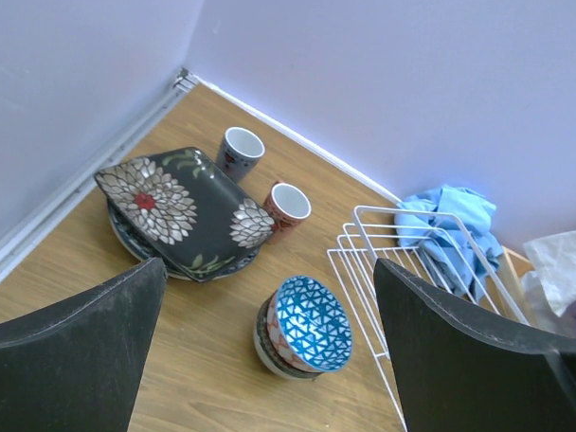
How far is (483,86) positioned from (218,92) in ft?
1.829

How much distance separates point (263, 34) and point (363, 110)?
0.261 metres

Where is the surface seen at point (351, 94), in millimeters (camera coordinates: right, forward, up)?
(135, 798, 261)

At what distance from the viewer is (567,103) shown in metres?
0.723

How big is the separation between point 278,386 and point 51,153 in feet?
1.346

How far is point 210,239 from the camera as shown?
0.490 m

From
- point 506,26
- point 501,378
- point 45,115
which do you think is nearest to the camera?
point 501,378

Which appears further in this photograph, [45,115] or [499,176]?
[499,176]

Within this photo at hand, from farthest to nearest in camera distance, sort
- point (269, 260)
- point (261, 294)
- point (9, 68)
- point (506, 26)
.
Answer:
point (506, 26), point (269, 260), point (261, 294), point (9, 68)

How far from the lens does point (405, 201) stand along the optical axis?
0.851 meters

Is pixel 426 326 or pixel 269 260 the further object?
pixel 269 260

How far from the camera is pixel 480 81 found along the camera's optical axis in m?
0.730

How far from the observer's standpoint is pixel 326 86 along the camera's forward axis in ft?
2.619

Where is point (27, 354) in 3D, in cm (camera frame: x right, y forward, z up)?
(-5.1, 7.1, -2.7)

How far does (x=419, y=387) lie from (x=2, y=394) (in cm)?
9.7

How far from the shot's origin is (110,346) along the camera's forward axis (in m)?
0.104

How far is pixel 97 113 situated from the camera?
527 millimetres

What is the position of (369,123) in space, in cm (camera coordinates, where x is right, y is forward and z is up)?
(18.1, 83.2, 20.6)

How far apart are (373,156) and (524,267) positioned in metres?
0.484

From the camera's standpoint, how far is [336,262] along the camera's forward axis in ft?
2.192

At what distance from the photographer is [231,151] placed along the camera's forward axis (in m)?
0.581

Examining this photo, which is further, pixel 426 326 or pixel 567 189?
pixel 567 189

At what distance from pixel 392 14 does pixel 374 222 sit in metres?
0.405
